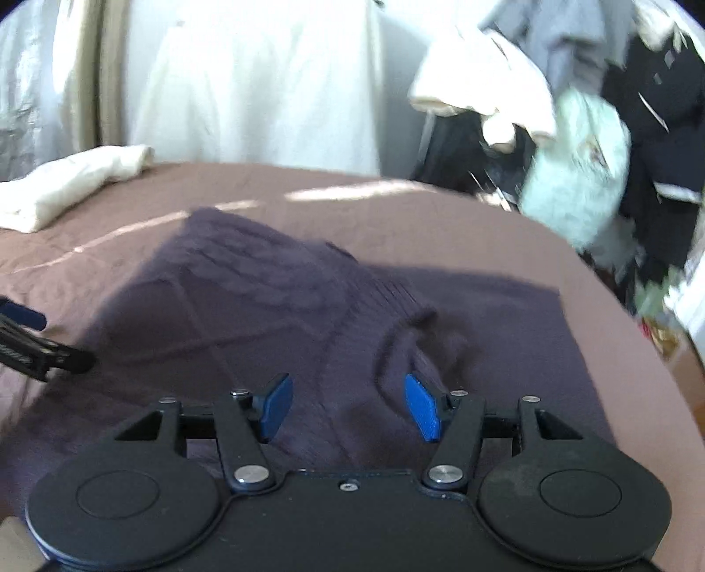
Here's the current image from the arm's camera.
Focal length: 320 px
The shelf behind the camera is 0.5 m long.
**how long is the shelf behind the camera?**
The shelf is 0.5 m long.

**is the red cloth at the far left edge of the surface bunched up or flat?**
The cloth there is white, not red, and it's bunched up.

**How long would a straight line from the point at (558, 335) to the sweater located at (273, 299) be?**
approx. 0.31 m

**Give me the depth of the point at (377, 218).**
approx. 0.51 m

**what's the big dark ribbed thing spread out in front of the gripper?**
A knitted garment

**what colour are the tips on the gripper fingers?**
Blue

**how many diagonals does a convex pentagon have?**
A convex pentagon has five diagonals.

**Work out which of the point at (179, 326) and the point at (160, 189) is closer to the camera.**
the point at (179, 326)

**Looking at this photo, would you say the sweater located at (273, 299) is nearer to the camera than the point at (276, 214)?**
yep

